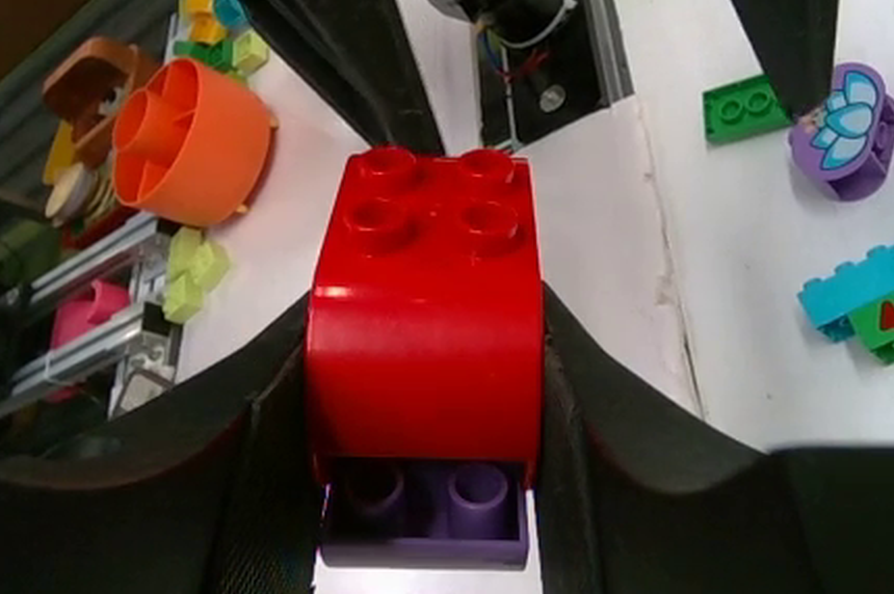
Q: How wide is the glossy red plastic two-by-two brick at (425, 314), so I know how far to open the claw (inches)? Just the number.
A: 1.2
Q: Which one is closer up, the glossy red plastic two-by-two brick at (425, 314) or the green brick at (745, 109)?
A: glossy red plastic two-by-two brick
